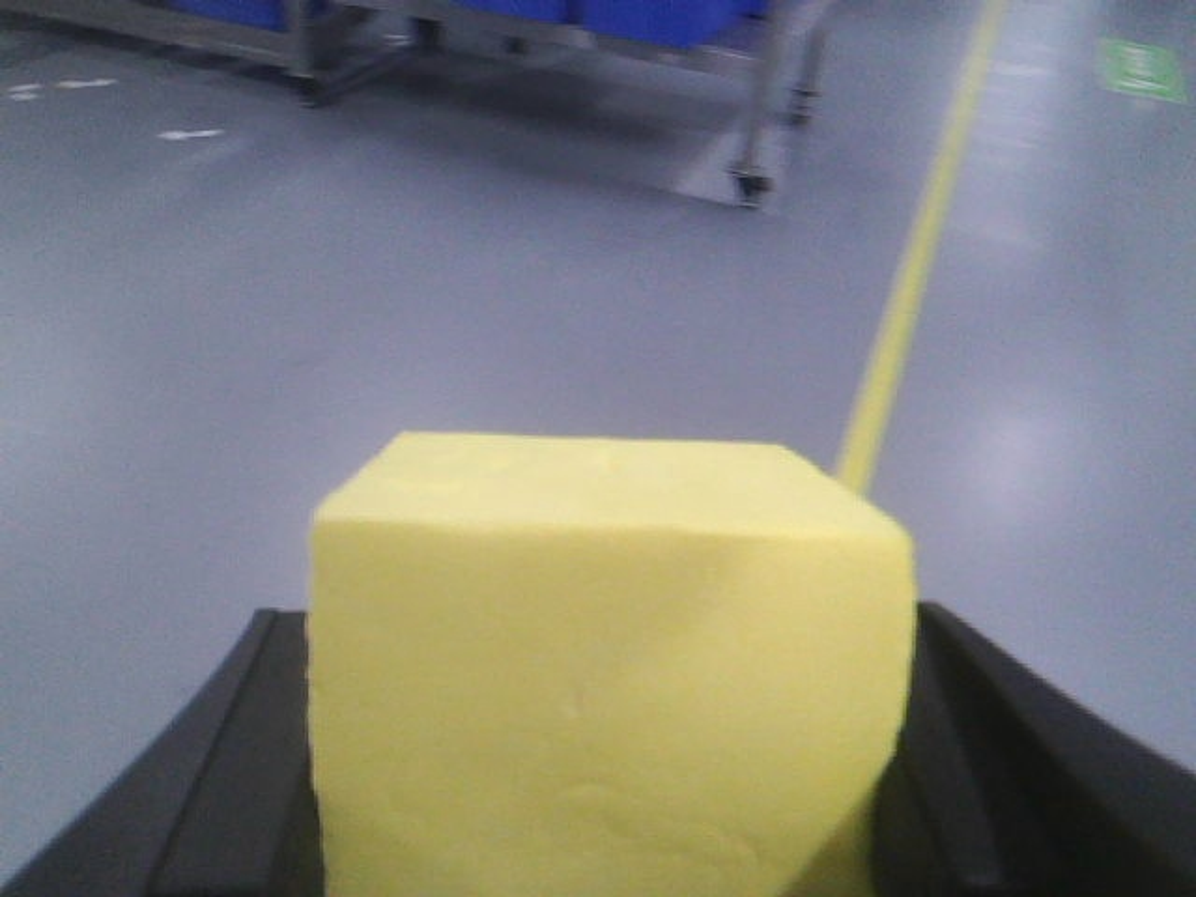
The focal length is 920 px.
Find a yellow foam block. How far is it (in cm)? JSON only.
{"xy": [608, 654], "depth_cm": 8.8}
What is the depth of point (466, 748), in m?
0.09
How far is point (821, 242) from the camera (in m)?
2.29
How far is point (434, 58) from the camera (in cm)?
314.7
